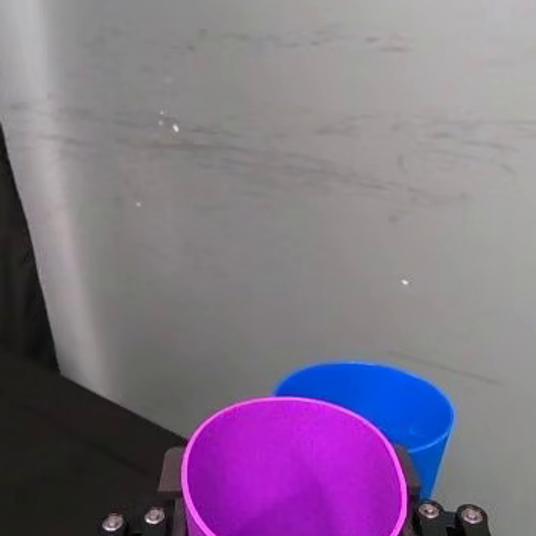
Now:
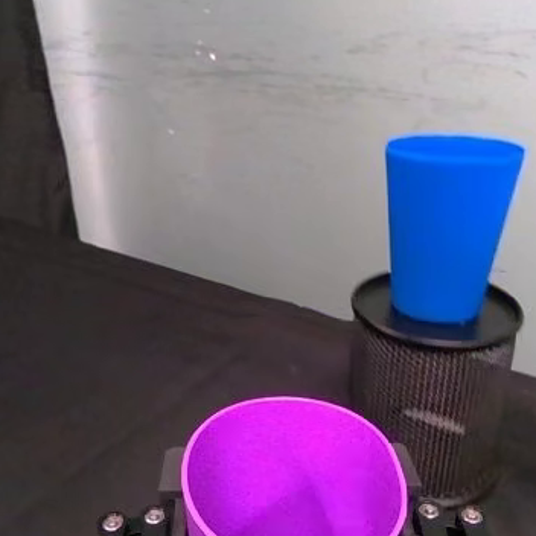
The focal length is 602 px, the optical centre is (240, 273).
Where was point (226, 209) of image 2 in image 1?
[196, 287]
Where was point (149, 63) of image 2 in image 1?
[113, 131]
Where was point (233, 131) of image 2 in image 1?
[200, 208]
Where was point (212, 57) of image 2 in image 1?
[175, 128]
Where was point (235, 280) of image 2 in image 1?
[209, 361]
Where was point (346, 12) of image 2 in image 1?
[313, 90]
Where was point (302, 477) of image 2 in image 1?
moved
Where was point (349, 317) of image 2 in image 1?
hidden
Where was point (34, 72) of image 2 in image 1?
out of view
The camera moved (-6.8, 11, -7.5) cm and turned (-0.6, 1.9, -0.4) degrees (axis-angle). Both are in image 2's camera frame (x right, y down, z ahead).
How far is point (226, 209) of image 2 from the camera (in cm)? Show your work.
In image 1: (196, 287)
Lens distortion: small
Without the rotation = (196, 287) rotated by (0.6, -1.9, 0.4) degrees = (176, 280)
Disparity in y = 280 - 209 = 71 px
Pixels from centre = 280 - 273 = 7 px
Depth = (focal length * move down - pixels from centre * move ahead) / disparity = (602 * 11 - 7 * (-7.5)) / 71 = (6622 - (-52.5)) / 71 = 6674.5 / 71 = 94.0 cm
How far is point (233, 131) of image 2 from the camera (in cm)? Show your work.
In image 1: (200, 208)
Lens distortion: small
Without the rotation = (200, 208) rotated by (0.6, -1.9, 0.4) degrees = (180, 201)
Disparity in y = 201 - 131 = 70 px
Pixels from centre = 201 - 273 = -72 px
Depth = (focal length * move down - pixels from centre * move ahead) / disparity = (602 * 11 - (-72) * (-7.5)) / 70 = (6622 - 540) / 70 = 6082 / 70 = 86.9 cm
